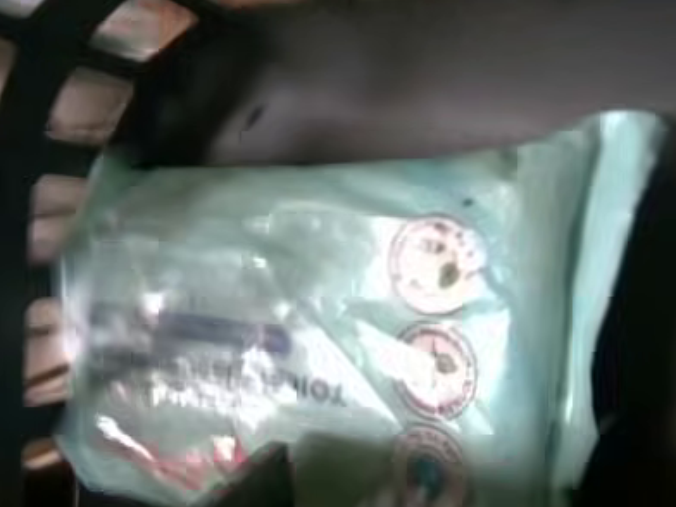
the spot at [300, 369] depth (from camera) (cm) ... 8.9
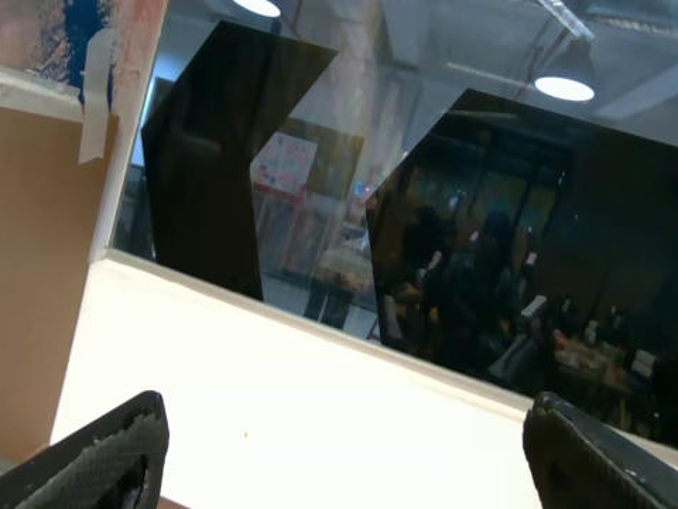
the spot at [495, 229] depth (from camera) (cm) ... 69.9
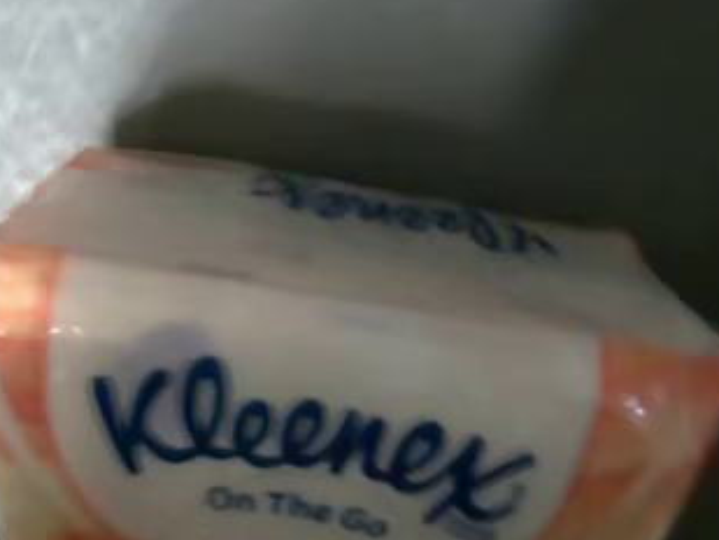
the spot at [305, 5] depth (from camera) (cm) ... 6.3
